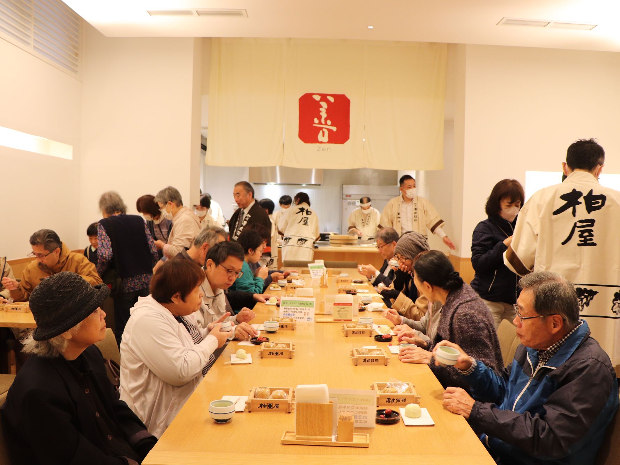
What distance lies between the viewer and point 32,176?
510 cm

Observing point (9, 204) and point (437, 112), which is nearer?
point (9, 204)

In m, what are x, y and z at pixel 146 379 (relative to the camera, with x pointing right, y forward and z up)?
(-0.66, 2.04, -0.59)

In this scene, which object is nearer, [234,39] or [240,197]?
[240,197]

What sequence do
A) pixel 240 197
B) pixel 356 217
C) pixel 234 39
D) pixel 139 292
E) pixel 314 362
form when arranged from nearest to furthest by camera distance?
pixel 314 362
pixel 139 292
pixel 240 197
pixel 234 39
pixel 356 217

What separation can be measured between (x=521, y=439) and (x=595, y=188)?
158 centimetres

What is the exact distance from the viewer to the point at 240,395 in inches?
70.5

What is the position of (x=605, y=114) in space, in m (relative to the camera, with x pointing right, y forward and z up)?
(3.53, 5.95, 1.41)

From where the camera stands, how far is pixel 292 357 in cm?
229

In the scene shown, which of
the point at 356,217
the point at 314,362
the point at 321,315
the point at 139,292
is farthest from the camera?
the point at 356,217

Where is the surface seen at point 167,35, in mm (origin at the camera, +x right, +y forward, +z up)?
(-1562, 5559, 2160)

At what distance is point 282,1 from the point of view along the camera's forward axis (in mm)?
4640

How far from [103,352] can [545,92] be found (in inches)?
223

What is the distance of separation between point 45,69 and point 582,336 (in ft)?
18.4

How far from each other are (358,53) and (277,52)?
3.44 ft

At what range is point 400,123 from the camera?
21.6 ft

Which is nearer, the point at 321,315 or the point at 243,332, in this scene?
the point at 243,332

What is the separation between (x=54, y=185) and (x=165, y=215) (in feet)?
3.96

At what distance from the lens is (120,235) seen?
4.38 metres

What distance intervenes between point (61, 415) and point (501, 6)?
4.74 m

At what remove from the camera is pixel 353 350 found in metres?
2.29

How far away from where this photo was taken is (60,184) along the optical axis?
18.8 ft

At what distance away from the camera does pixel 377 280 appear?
4.80m
